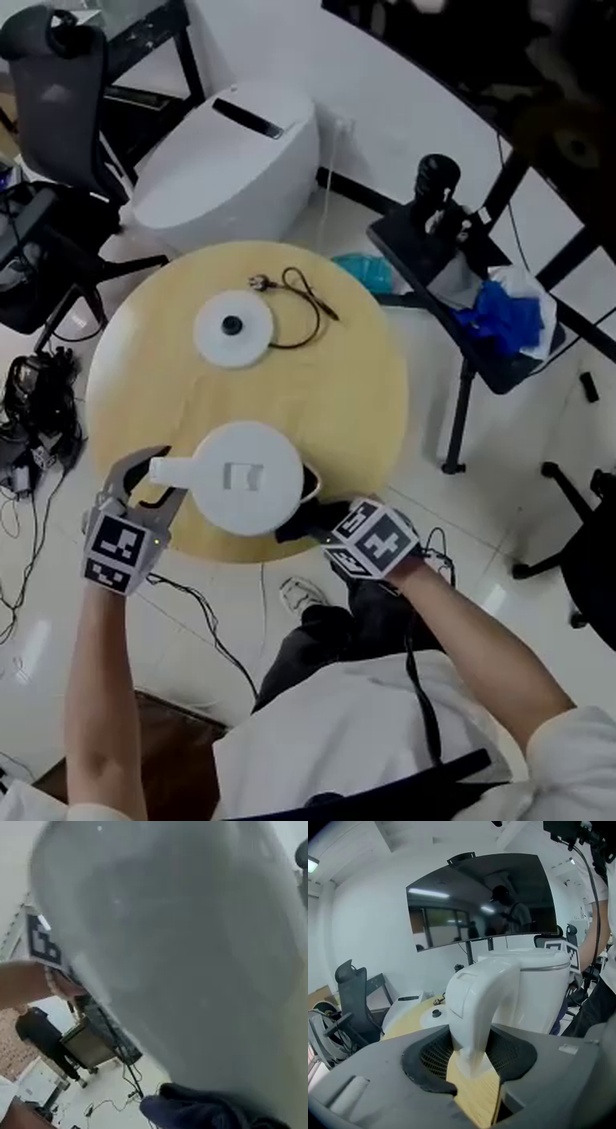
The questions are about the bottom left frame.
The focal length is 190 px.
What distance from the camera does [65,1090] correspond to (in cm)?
327.0

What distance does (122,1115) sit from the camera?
1.426m

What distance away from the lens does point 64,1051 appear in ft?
9.425

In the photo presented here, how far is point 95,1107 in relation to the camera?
75.83 inches

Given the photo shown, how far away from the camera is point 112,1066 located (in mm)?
2612

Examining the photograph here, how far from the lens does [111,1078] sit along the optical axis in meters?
2.272

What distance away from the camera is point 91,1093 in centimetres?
231.8
